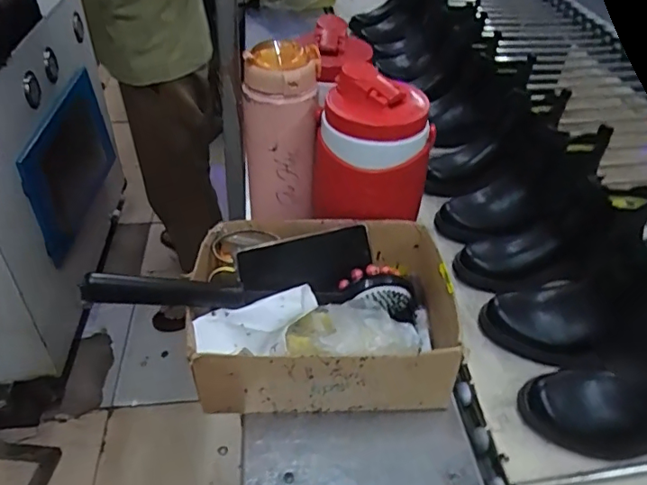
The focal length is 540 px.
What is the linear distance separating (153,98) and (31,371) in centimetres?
73.3

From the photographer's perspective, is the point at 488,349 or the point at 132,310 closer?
the point at 488,349

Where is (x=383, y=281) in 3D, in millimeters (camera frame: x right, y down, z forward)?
(67, 44, 600)

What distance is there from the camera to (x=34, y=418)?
4.343ft

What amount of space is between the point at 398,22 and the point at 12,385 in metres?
1.310

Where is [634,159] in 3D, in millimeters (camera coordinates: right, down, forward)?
(608, -163, 1050)

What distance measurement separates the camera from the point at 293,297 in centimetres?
56.0

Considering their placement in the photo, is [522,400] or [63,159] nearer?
[522,400]

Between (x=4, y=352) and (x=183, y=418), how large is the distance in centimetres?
44.2

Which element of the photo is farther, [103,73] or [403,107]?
[103,73]

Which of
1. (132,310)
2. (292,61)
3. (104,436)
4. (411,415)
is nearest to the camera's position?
(411,415)

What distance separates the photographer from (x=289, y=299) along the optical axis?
558mm

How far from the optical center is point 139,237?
1.957 m

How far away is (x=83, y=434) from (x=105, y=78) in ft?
6.038

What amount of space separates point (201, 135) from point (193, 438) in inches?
28.95

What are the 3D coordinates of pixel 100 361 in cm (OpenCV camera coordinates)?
(-61.3, 32.6, 147.8)

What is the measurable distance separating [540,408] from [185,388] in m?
1.029

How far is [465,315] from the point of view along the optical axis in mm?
717

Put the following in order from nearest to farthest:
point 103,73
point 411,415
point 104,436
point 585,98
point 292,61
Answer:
point 411,415, point 292,61, point 585,98, point 104,436, point 103,73

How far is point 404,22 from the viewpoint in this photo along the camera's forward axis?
54.44 inches

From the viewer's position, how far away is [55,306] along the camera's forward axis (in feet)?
4.393

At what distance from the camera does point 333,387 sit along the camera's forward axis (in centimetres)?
53.2

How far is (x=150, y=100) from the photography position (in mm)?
1134
